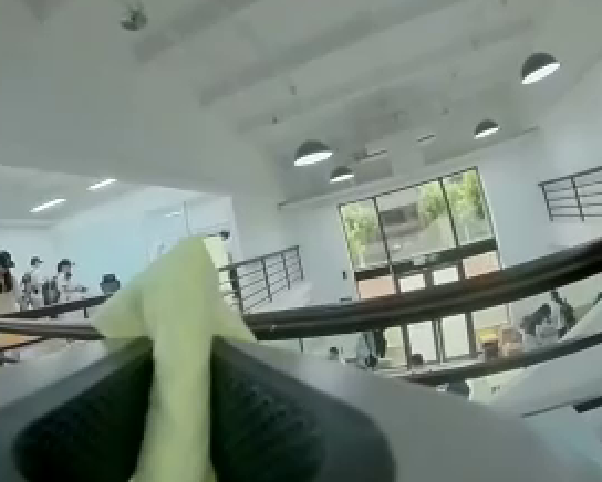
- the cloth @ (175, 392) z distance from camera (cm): 9.1
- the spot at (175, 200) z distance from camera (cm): 533.8
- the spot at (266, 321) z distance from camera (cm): 97.7
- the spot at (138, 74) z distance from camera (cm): 315.9
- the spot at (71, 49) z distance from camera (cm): 223.7
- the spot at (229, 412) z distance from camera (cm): 9.2
